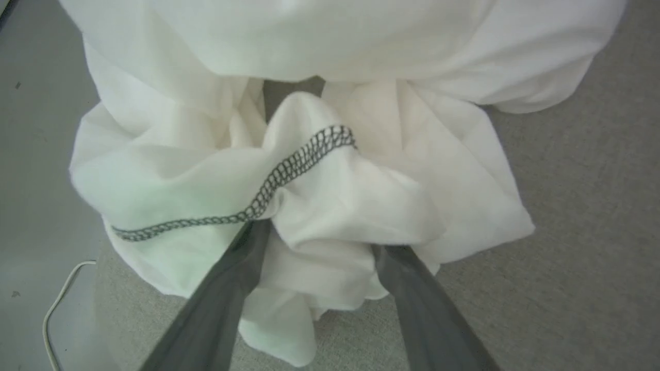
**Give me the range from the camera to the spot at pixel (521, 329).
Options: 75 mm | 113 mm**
113 mm

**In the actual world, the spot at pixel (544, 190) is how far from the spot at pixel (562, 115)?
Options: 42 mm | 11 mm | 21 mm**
42 mm

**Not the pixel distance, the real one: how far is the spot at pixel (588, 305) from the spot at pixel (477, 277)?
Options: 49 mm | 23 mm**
49 mm

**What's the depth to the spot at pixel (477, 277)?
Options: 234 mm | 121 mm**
121 mm

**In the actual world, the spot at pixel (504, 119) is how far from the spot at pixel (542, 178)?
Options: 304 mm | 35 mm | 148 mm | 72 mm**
35 mm

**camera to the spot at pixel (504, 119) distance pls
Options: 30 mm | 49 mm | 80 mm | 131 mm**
131 mm

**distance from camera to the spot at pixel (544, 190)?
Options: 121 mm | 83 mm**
121 mm

